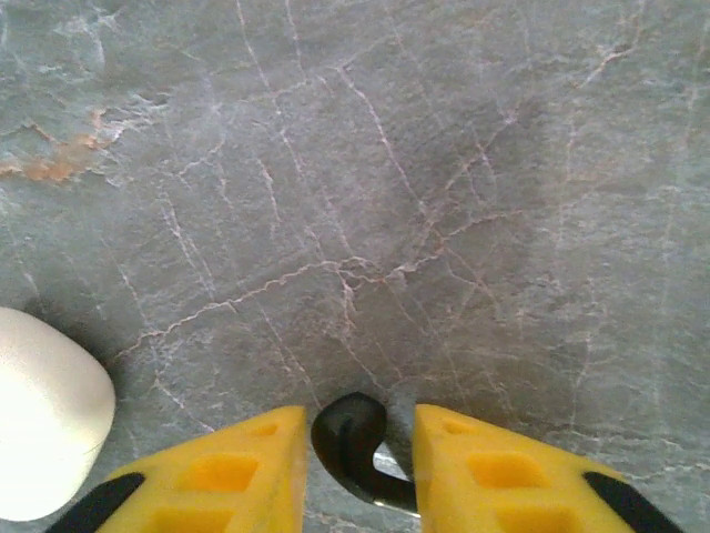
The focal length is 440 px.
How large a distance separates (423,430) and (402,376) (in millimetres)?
13

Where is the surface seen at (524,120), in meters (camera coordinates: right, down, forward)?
(0.029, -0.025, 0.076)

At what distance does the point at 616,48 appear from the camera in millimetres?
71

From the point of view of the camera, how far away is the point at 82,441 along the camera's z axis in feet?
0.315

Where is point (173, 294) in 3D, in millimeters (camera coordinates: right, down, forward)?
(-43, 7, 99)

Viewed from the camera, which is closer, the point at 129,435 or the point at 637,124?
the point at 637,124

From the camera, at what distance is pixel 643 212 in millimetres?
75

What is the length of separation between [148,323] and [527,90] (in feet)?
0.312

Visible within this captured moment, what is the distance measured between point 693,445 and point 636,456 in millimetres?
10

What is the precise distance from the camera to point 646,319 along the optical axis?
0.258 feet

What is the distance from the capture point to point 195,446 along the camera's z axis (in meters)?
0.072

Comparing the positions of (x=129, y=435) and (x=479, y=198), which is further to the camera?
(x=129, y=435)

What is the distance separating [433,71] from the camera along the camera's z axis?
3.05 inches

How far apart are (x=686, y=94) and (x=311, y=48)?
65 millimetres

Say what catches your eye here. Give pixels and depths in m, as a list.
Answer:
- small black plastic earbud [346,436]: 0.087 m
- white rounded case [40,415]: 0.092 m

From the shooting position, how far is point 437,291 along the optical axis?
8.6cm

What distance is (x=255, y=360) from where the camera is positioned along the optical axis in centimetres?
9.8

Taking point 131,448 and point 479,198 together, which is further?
point 131,448
